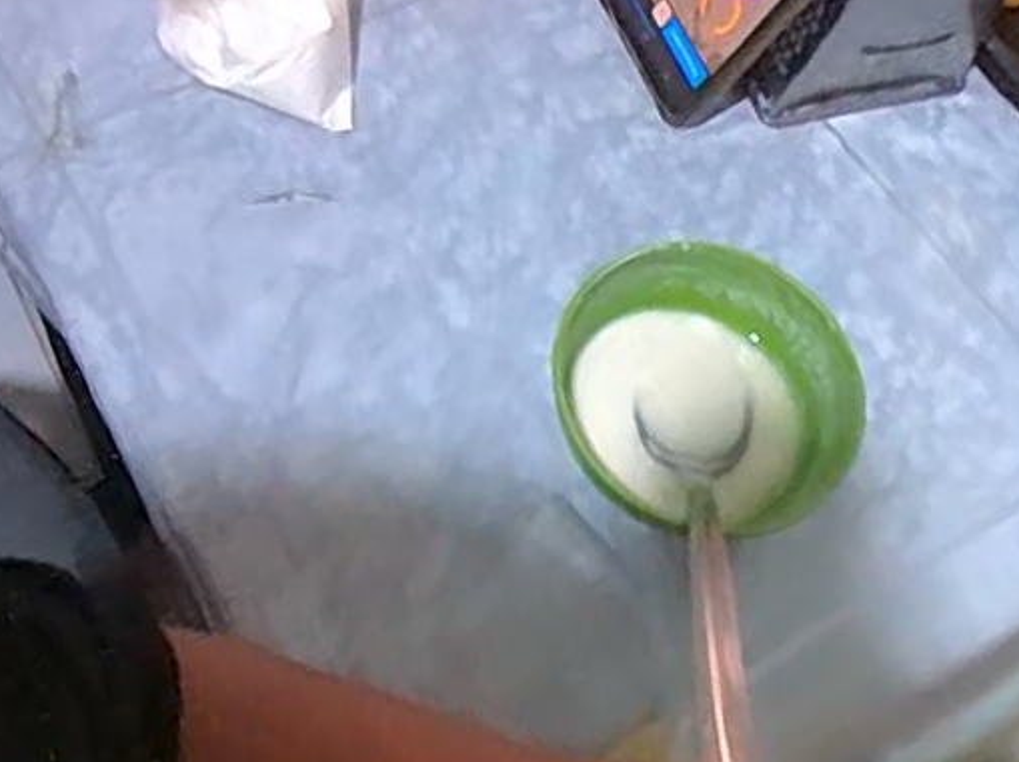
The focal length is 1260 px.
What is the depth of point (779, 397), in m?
0.381
